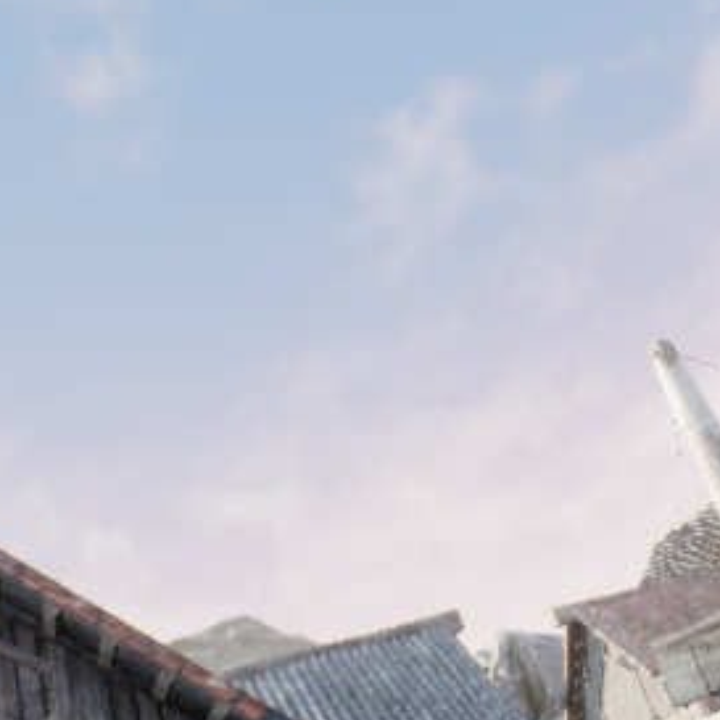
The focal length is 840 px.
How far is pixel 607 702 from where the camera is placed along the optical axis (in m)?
16.6

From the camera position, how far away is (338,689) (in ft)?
44.0

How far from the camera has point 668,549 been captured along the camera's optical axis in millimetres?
26248

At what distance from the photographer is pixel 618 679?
16.3 metres

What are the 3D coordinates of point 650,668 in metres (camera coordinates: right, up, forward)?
(5.41, -5.76, 14.78)

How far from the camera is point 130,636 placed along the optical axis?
240 inches

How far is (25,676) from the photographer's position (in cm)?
642

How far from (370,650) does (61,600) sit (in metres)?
9.13

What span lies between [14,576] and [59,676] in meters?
0.89

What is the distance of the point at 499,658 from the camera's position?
24.3 metres

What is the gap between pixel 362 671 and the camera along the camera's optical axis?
1379 cm

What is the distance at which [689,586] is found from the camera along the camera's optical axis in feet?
58.6

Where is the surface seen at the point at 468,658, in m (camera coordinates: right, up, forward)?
(1.92, -5.16, 14.14)

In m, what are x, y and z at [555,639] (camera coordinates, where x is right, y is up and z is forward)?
(6.45, -9.19, 26.48)
